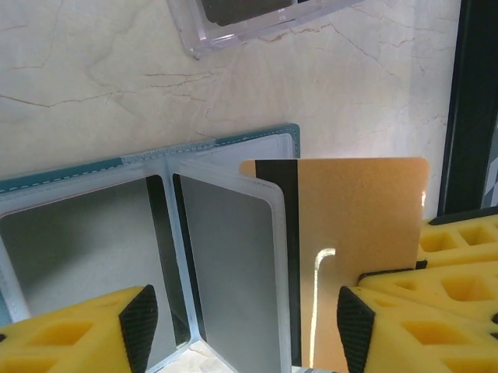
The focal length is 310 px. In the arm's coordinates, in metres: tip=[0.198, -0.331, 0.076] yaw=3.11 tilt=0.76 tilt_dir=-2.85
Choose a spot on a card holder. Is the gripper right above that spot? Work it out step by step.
Card holder: pixel (170, 219)
Going straight down, the gripper lands at: (166, 251)
Error right in the picture ~ 0.002 m
Error up in the picture ~ 0.014 m
Picture right, in the arm's axes = (cos(yaw), sin(yaw)) = (cos(3.11), sin(3.11)) = (-1.000, 0.032)
Picture up, in the arm's axes = (-sin(yaw), cos(yaw)) = (-0.032, -1.000)
Move = error right * picture right + error up * picture up = 0.002 * (-1.000, 0.032) + 0.014 * (-0.032, -1.000) = (-0.002, -0.014) m
Goal = tip + move = (0.198, -0.331) + (-0.002, -0.014) = (0.196, -0.345) m
Length of the move = sqrt((-0.002)**2 + (-0.014)**2) = 0.014 m
Lined up (within 0.02 m)? 0.014 < 0.02, so yes
